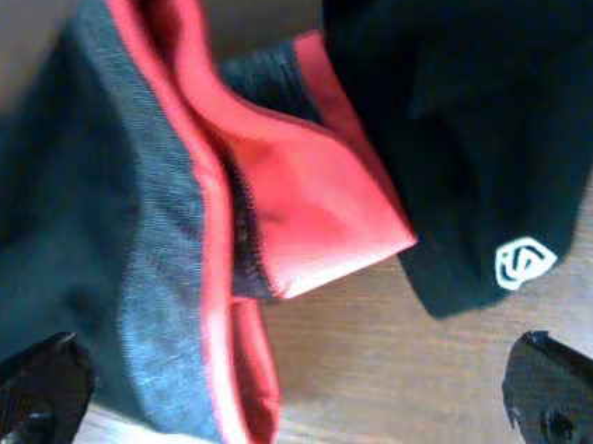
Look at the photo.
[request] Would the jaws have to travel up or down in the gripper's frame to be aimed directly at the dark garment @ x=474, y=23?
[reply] up
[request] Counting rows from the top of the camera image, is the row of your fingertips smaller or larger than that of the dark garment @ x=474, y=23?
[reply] larger
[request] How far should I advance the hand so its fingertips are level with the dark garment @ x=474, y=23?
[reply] around 54 millimeters
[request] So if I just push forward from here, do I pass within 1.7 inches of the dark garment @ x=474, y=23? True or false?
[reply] false
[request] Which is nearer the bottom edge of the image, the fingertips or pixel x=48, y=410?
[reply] pixel x=48, y=410
